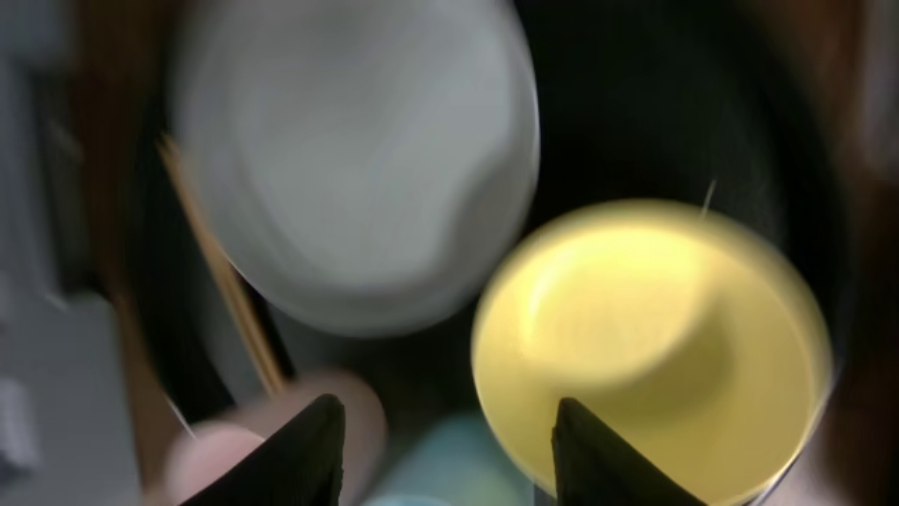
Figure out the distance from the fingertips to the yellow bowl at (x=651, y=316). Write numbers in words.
fourteen centimetres

